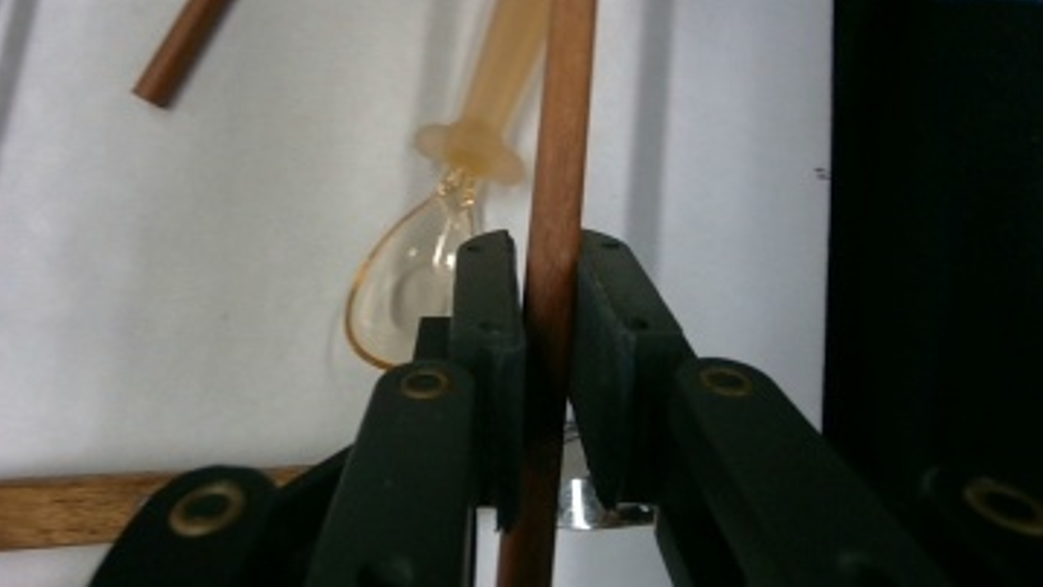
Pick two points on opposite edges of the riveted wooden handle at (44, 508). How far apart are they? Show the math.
Physical size: about 1.5 cm
Edge pixels: (42, 479), (47, 546)
Size in the image = sqrt((47 - 42)^2 + (546 - 479)^2) = 67 px
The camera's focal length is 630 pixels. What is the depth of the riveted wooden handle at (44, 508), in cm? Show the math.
Depth = focal length * physical size / size in the image = 630 * 1.5 / 67 = 14.1 cm
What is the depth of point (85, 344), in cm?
16.0
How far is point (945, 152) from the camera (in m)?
0.16
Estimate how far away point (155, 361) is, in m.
0.16
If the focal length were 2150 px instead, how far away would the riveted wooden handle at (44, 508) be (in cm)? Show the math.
Depth = focal length * physical size / size in the image = 2150 * 1.5 / 67 = 48.1 cm
